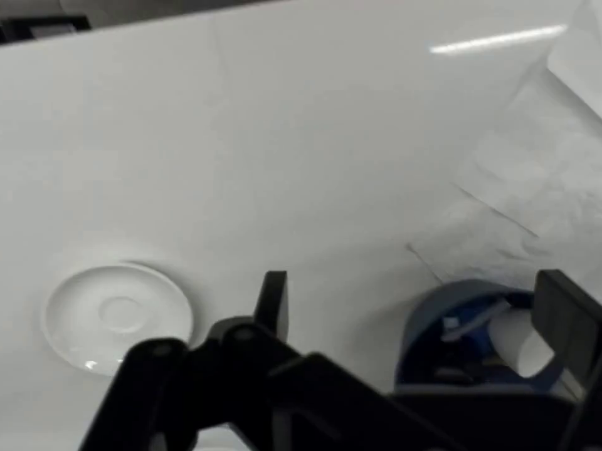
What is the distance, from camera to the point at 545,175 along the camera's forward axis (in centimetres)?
42.8

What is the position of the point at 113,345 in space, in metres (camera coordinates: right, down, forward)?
(-0.170, 0.109, 0.428)

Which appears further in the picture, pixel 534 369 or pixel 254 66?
pixel 534 369

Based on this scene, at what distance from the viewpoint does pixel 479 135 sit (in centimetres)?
39.8

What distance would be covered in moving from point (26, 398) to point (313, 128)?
1.231 feet

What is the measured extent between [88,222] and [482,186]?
34.6cm

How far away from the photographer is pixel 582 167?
1.416 ft

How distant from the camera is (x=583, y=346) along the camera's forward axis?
0.126 m

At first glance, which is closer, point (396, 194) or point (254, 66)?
point (254, 66)

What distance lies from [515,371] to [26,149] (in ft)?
1.493

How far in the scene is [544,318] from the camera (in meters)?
0.148

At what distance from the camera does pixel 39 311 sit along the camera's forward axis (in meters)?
0.416

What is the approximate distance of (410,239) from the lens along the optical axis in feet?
1.414

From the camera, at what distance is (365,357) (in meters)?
0.487

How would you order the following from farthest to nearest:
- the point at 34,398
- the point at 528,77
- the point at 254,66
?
the point at 34,398
the point at 528,77
the point at 254,66

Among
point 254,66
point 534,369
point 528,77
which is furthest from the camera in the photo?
point 534,369

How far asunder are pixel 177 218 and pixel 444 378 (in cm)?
28.9

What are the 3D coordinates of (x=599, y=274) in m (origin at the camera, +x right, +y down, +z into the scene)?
(0.324, 0.053, 0.481)

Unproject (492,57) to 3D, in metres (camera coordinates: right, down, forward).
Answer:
(0.157, -0.138, 0.370)

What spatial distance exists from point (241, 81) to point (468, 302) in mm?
299

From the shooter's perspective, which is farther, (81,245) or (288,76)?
(81,245)

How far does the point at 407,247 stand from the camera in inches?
17.10

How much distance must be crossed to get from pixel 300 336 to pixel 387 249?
0.125 m
